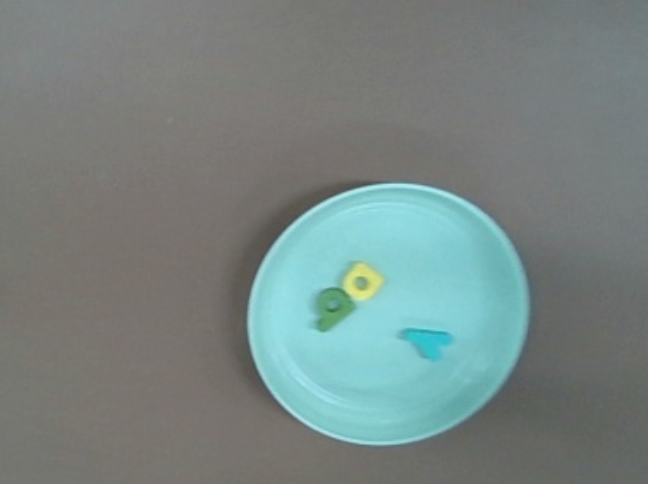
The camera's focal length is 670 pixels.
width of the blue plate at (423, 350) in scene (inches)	7.8
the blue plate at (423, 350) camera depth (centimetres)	50.2
